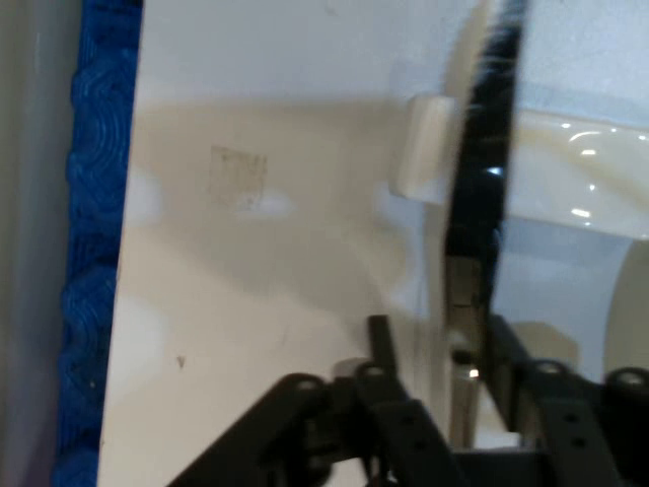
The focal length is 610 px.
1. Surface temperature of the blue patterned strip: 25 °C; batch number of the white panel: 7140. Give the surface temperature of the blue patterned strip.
25 °C
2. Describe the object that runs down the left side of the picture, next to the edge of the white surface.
It is a bright blue strip with a raised, swirling pattern.
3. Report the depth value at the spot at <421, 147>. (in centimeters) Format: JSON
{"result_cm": 18.5}
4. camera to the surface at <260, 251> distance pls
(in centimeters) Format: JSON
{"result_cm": 21.4}
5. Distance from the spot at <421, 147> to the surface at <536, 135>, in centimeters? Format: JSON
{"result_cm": 3.5}
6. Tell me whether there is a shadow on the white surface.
Yes, a soft shadow falls across the white surface.
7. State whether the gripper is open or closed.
Open
